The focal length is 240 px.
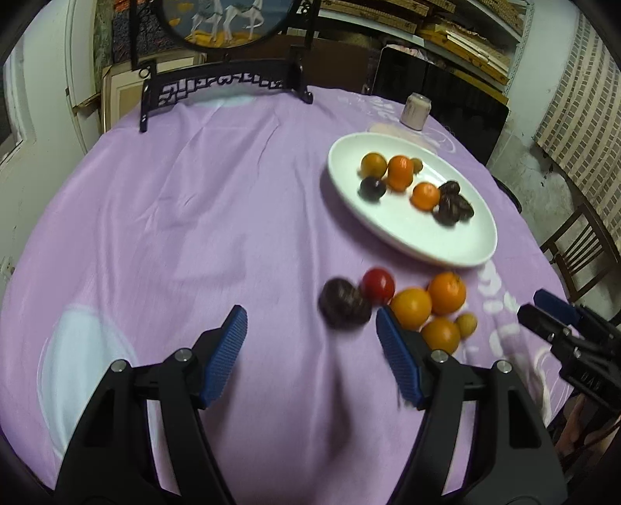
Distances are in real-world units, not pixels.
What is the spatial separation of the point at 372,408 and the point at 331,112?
52.0 cm

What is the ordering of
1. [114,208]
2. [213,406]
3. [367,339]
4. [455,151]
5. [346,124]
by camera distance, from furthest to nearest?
[455,151] → [346,124] → [114,208] → [367,339] → [213,406]

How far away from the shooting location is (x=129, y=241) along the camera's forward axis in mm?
188

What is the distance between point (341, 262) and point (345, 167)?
141 mm

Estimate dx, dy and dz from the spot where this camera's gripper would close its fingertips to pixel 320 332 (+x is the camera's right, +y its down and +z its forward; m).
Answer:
(0.007, 0.031, 0.043)

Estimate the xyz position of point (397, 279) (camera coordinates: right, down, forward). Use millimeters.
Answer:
(85, 33, 222)

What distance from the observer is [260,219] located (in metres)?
0.23

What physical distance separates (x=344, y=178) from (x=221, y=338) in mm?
244

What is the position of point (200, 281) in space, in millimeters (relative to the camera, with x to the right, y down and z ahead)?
(-90, 28, 180)

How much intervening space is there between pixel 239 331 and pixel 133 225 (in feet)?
0.61

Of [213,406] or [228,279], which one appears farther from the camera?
[228,279]

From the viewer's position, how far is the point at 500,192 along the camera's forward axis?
391 millimetres

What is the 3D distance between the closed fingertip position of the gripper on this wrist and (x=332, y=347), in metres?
0.06

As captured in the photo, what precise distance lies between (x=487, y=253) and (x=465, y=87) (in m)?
1.31

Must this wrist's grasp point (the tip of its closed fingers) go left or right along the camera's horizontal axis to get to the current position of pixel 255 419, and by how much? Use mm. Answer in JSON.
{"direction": "left", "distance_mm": 37}

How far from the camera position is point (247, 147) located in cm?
31.2

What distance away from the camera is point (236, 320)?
105 millimetres

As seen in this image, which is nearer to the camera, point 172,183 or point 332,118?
point 172,183

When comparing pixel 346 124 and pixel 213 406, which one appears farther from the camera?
pixel 346 124

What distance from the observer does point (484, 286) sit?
0.774 feet

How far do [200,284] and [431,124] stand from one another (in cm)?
70.5

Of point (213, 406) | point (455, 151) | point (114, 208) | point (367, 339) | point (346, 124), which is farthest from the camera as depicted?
point (455, 151)

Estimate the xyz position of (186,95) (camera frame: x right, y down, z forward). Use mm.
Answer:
(-268, -326, 391)

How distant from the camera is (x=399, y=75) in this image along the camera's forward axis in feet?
2.98

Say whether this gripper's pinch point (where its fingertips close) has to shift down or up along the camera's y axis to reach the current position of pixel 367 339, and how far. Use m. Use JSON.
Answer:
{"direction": "down", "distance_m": 0.040}

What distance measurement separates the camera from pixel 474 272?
0.813ft

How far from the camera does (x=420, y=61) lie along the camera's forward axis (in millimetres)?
829
